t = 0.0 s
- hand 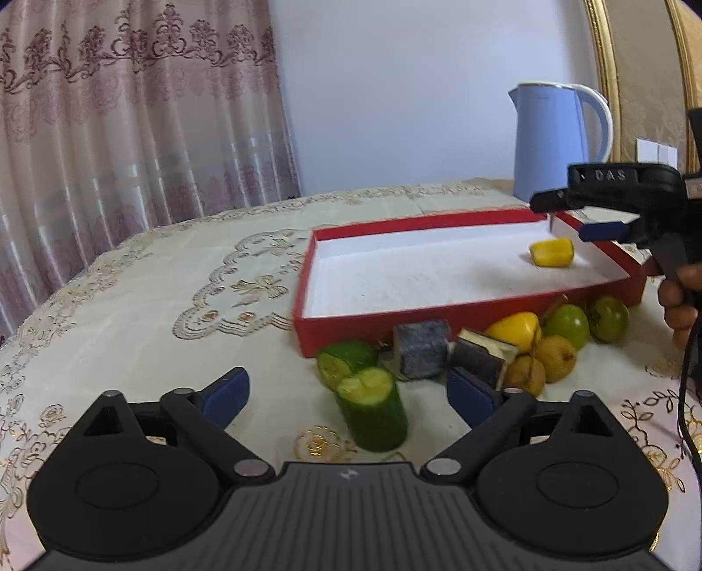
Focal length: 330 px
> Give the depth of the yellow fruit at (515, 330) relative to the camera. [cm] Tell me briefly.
Roughly 18.7 cm from the viewpoint.
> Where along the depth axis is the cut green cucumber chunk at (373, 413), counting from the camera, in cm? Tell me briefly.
Approximately 14.0 cm.
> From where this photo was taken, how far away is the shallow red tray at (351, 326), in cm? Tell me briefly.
It's roughly 21.7 cm from the lens.
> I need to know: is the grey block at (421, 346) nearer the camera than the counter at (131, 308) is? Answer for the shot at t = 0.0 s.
yes
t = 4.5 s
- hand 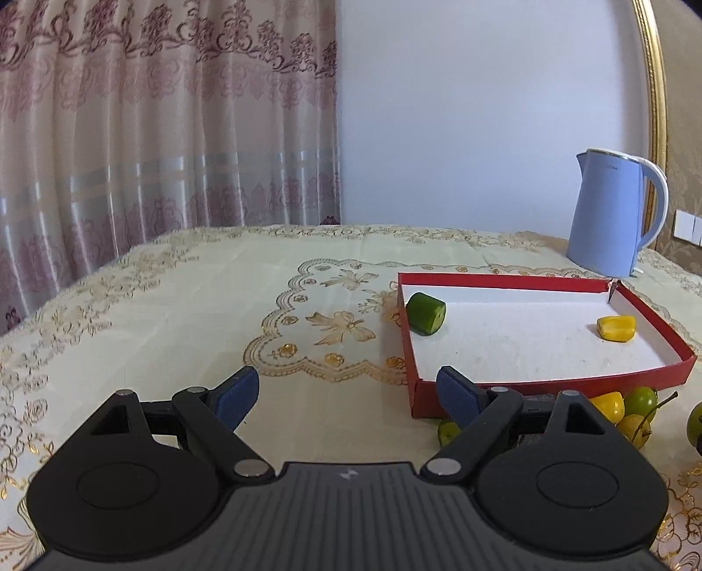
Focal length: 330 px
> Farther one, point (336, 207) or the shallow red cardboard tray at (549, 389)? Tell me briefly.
The more distant is point (336, 207).
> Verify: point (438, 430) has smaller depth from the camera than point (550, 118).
yes
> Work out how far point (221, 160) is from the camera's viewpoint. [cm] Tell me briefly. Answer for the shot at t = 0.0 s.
103.4 cm.
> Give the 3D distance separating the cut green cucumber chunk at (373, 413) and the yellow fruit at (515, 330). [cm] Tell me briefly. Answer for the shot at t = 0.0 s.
Looks like 10.9 cm.
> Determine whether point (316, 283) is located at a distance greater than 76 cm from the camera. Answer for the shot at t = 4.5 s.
no
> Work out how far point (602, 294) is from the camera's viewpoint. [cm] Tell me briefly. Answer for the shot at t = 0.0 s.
Looks like 20.5 cm.
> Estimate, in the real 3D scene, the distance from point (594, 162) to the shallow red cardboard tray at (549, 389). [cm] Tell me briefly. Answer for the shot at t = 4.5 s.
50.5 cm or so.
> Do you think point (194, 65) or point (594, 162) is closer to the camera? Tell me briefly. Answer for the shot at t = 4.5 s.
Point (594, 162) is nearer the lens.
